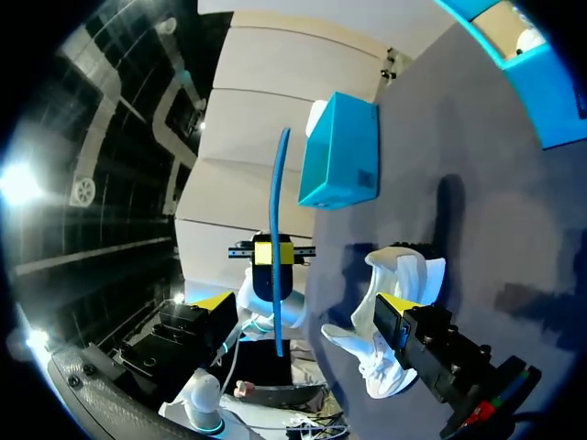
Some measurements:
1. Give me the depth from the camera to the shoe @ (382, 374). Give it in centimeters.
Approximately 21.7cm
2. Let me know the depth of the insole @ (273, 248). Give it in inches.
Approximately 7.0in
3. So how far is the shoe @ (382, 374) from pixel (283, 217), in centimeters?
Approximately 162.7cm
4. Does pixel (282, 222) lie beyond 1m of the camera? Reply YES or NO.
YES
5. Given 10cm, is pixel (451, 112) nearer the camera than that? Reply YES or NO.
NO
